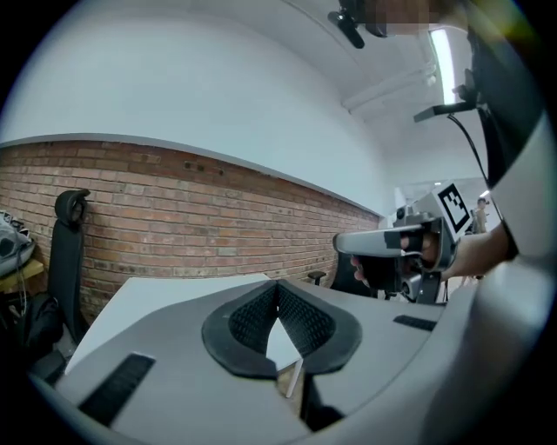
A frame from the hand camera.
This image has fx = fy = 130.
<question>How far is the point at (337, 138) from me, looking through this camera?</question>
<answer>approx. 1139 mm</answer>
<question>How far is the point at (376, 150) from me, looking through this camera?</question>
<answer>approx. 1990 mm</answer>
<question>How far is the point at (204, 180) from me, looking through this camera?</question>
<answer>approx. 628 mm</answer>
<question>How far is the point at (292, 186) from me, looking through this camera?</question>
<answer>approx. 976 mm</answer>
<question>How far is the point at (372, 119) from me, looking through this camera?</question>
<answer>approx. 1657 mm</answer>
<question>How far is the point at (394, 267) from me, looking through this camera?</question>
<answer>approx. 145 mm</answer>
